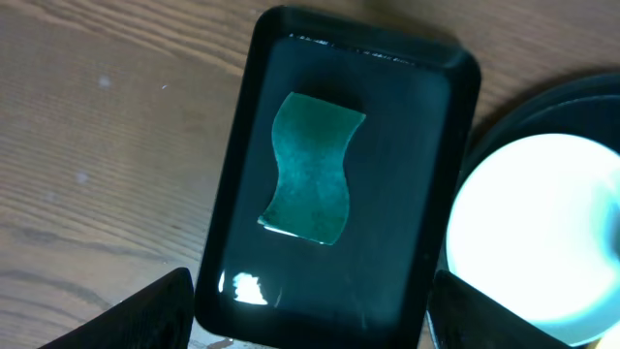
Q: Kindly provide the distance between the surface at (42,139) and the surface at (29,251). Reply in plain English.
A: approx 4.1 in
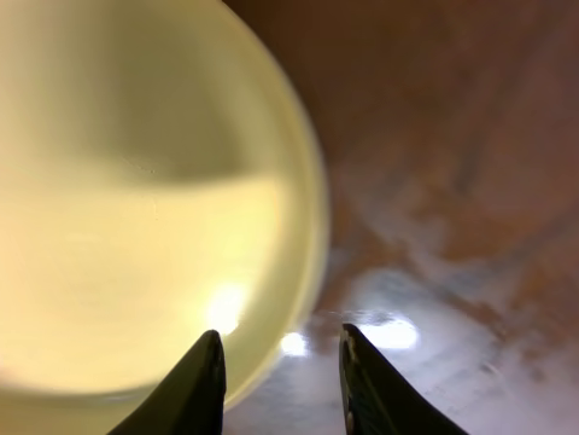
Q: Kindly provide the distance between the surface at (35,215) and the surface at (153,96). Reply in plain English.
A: approx 2.7 in
